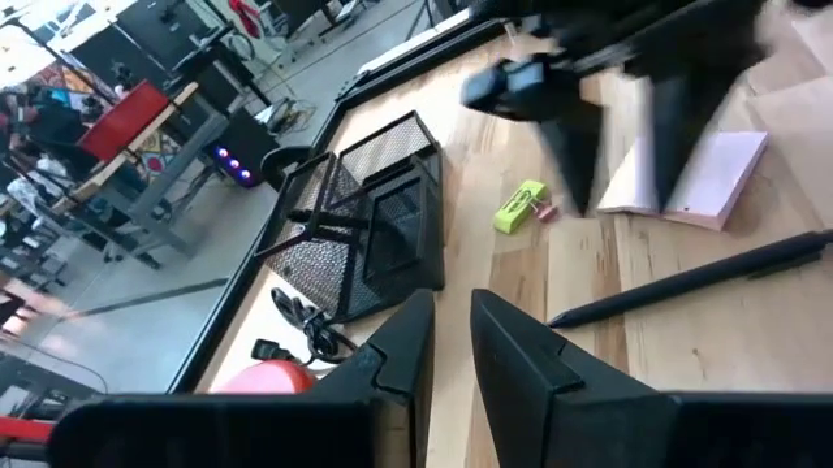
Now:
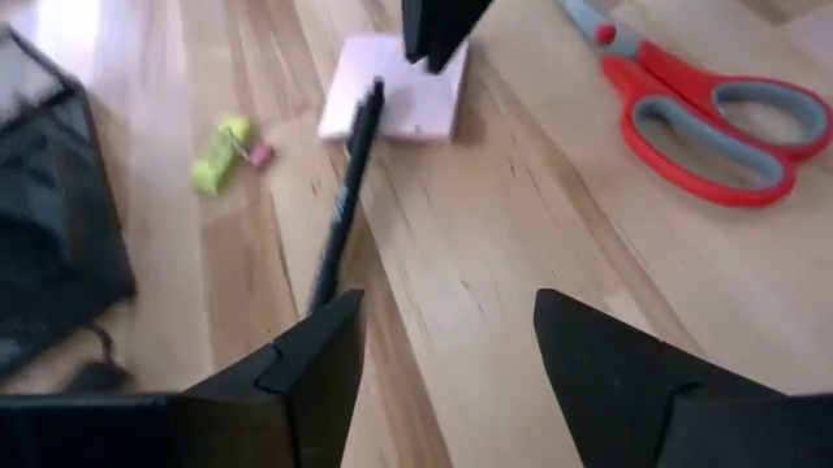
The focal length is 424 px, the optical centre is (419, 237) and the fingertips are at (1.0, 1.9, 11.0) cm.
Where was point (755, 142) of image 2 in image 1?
out of view
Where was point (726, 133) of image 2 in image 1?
out of view
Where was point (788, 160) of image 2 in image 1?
out of view
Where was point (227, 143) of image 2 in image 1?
[525, 200]
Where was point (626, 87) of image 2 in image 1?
out of view
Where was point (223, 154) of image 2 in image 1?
[520, 206]
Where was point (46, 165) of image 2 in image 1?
[414, 195]
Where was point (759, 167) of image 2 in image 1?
out of view
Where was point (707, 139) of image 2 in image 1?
out of view
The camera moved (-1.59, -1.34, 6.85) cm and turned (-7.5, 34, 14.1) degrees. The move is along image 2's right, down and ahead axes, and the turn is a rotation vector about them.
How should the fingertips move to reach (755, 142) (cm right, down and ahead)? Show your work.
Same point in image 1: out of view, so can't triangulate
Depth by eye ≈ 17.2 cm
Right of the camera ≈ 13.9 cm
Down from the camera ≈ -3.9 cm
From the fingertips = (right, down, depth) − fingertips = (13.9, -3.9, 17.2) − (1.0, 1.9, 11.0) = (12.9, -5.8, 6.2) cm
Is that point where the fingertips would close? no
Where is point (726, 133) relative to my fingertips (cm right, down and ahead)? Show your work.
Same point in image 1: out of view, so can't triangulate
Depth by eye ≈ 17.6 cm
Right of the camera ≈ 13.0 cm
Down from the camera ≈ -4.4 cm
From the fingertips = (right, down, depth) − fingertips = (13.0, -4.4, 17.6) − (1.0, 1.9, 11.0) = (12.0, -6.3, 6.6) cm
Is that point where the fingertips would close? no
